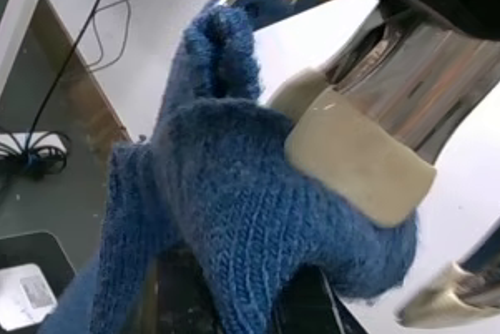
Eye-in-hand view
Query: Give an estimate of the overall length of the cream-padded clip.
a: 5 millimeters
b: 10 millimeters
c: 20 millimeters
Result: c
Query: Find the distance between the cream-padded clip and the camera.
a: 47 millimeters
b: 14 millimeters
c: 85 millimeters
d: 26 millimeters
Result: c
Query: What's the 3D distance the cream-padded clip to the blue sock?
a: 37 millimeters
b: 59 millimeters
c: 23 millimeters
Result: c
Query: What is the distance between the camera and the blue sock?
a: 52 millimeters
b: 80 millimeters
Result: b
